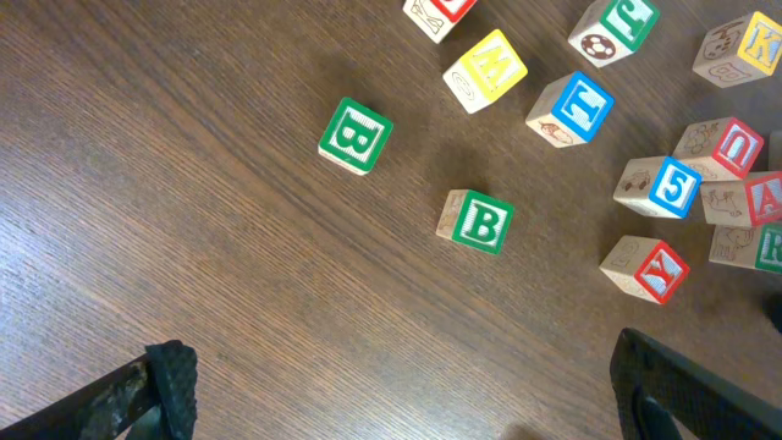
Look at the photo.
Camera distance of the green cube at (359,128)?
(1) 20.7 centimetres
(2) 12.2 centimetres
1
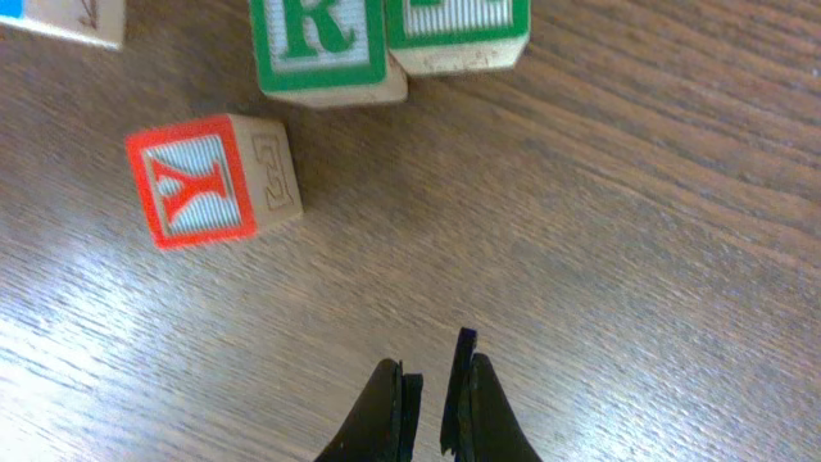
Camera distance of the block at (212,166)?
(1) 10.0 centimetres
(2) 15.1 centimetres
1
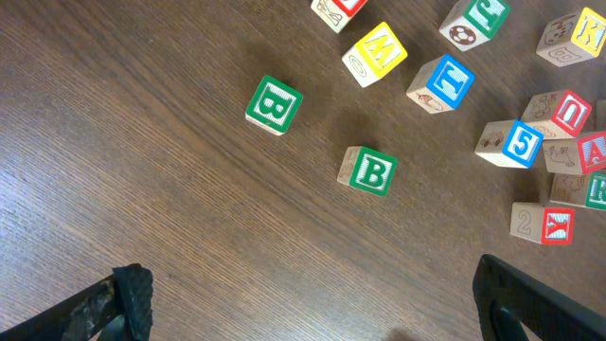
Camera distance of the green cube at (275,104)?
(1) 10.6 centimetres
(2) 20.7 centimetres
2
